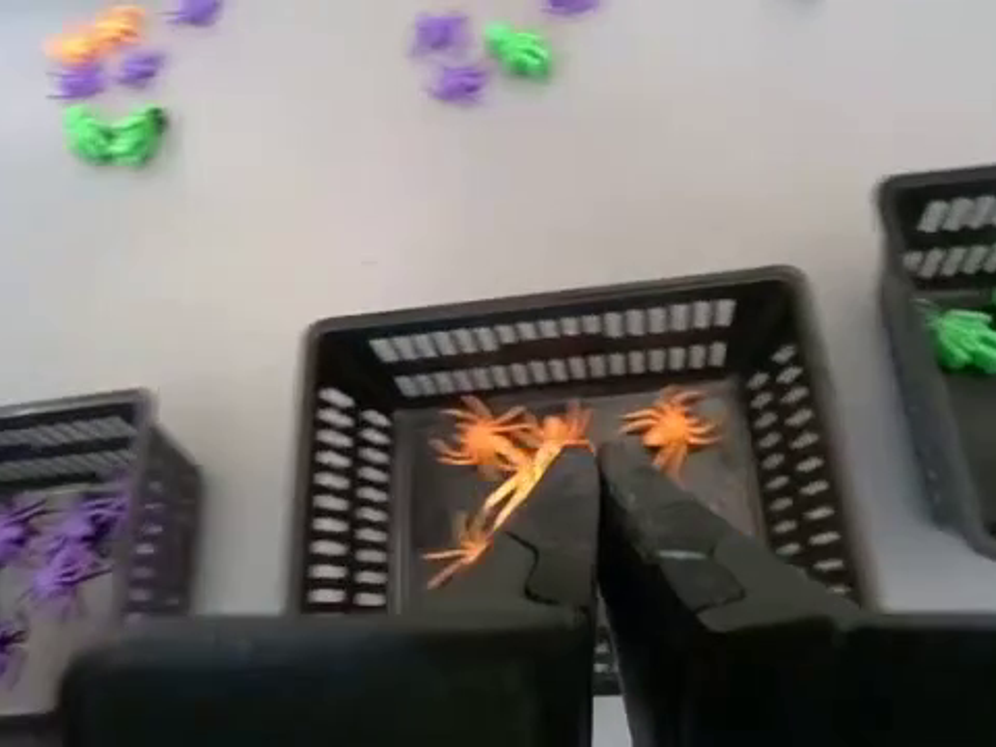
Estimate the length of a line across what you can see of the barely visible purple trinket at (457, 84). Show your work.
Physical size ≈ 2.6 cm
Edge pixels: (432, 84), (486, 84)
Size in the image = 486 - 432 = 54 px
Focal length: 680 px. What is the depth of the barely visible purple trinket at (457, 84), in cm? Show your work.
Distance = focal length × physical size / size in the image = 680 × 2.6 / 54 = 32.7 cm
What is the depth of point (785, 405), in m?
0.21
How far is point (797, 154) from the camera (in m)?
0.27
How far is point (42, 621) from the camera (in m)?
0.25
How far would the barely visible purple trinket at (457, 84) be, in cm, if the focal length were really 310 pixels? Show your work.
Distance = focal length × physical size / size in the image = 310 × 2.6 / 54 = 14.9 cm
